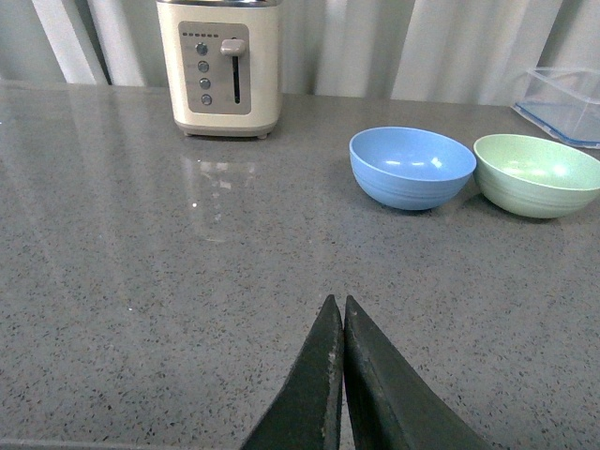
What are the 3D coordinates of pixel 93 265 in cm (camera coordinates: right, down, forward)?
(-17.8, 3.0, 32.0)

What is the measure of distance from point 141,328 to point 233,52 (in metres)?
0.34

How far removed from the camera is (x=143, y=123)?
1.984ft

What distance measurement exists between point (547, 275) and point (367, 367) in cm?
33.5

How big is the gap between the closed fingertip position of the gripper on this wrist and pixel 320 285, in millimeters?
211

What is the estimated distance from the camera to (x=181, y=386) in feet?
0.76

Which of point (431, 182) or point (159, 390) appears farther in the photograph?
point (431, 182)

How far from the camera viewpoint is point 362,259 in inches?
13.42

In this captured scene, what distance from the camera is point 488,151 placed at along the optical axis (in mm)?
450

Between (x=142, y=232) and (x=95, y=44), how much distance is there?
1.892 ft

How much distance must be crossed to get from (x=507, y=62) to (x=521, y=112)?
99 mm

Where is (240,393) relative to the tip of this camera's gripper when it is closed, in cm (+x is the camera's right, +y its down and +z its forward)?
(-4.5, 7.9, 12.7)

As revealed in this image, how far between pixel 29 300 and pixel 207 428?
0.18 metres

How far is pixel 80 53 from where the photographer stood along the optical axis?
0.71 metres

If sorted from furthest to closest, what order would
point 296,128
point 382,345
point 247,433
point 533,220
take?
point 296,128, point 533,220, point 247,433, point 382,345

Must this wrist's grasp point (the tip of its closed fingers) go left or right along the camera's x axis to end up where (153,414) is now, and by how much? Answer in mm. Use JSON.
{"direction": "left", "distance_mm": 94}

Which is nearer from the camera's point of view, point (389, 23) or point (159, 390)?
point (159, 390)

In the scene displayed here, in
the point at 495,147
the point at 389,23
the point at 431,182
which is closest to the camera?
the point at 431,182

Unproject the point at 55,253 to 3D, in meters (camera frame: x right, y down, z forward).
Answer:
(-0.218, 0.021, 0.331)

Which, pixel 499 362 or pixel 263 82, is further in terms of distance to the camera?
pixel 263 82

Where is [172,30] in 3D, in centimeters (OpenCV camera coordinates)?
(-15.4, -24.2, 44.8)

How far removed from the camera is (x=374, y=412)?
69mm

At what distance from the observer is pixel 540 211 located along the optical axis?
379 mm

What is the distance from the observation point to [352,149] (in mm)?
422

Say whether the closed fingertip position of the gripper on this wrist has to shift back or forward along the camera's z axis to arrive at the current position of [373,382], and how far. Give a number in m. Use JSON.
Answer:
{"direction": "back", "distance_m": 0.032}

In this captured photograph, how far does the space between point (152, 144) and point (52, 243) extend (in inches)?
9.26

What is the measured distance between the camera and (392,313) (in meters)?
0.29
